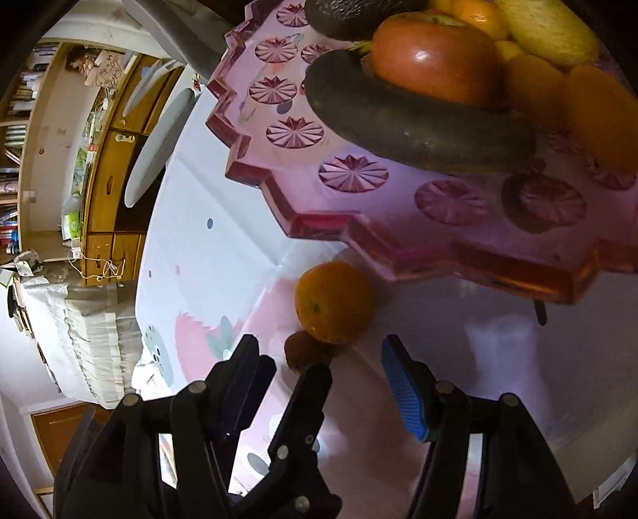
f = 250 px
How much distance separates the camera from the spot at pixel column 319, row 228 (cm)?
about 7.6 centimeters
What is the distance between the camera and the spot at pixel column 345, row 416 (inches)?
about 6.2 inches
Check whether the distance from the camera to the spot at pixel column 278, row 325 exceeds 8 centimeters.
yes
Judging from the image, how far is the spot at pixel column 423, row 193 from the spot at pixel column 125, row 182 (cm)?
about 117.0 centimeters
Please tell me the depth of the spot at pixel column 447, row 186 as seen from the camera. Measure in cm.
about 7.8 centimeters
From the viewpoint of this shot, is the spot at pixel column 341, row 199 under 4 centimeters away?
no
